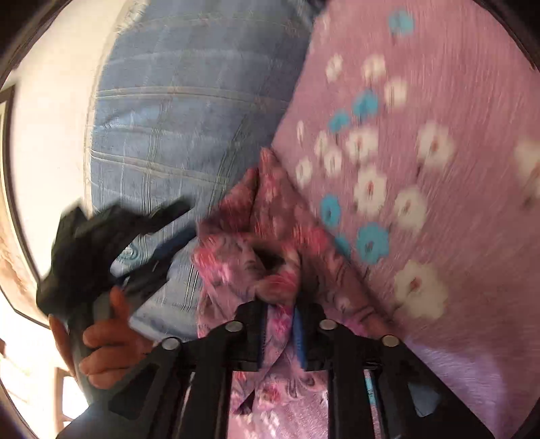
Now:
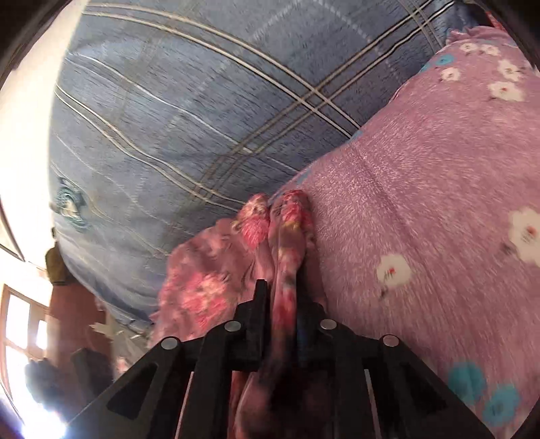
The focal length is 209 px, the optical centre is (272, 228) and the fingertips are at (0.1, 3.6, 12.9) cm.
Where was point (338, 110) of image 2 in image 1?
[274, 99]
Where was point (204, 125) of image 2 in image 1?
[209, 140]
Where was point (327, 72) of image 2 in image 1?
[259, 84]
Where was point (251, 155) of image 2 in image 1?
[240, 145]
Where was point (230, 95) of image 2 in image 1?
[217, 117]
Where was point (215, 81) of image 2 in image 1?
[207, 113]
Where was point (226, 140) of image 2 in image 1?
[224, 142]
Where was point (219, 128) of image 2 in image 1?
[218, 138]
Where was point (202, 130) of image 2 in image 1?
[209, 142]
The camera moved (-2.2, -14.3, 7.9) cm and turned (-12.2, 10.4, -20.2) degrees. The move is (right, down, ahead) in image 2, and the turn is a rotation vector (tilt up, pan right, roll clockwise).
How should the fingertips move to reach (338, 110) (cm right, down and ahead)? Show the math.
Same point in image 1: (274, 99)
Lens distortion: too large to triangulate
Depth by eye ≈ 15.3 cm
Right of the camera ≈ 5.7 cm
Down from the camera ≈ -10.2 cm
Offset = (right, down, depth) - fingertips = (5.7, -10.2, 15.3) - (0.1, 3.6, 12.9) = (5.6, -13.8, 2.4) cm
If I closed now, would that point be between the fingertips? no
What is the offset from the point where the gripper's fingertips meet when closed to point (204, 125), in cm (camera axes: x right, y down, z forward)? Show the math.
Same point in image 1: (209, 140)
Lens distortion: too large to triangulate
Depth by eye ≈ 16.8 cm
Right of the camera ≈ -6.3 cm
Down from the camera ≈ -9.5 cm
Offset = (right, down, depth) - fingertips = (-6.3, -9.5, 16.8) - (0.1, 3.6, 12.9) = (-6.4, -13.1, 3.9) cm
If I closed now, would that point be between the fingertips? no
